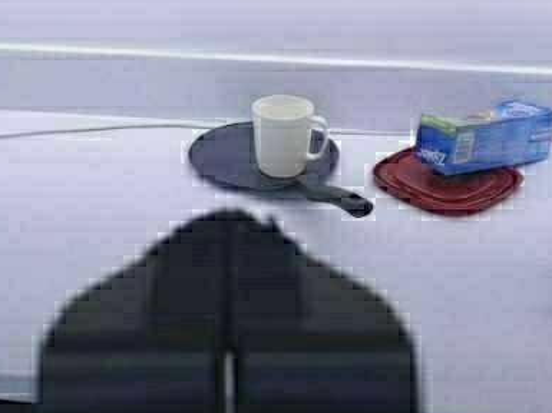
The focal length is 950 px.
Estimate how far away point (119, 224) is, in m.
1.06
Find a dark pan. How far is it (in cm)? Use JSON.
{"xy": [253, 165], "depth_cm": 117.1}
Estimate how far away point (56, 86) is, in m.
1.31
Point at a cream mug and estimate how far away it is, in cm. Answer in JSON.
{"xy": [284, 135], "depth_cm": 110.8}
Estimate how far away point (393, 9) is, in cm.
119.2
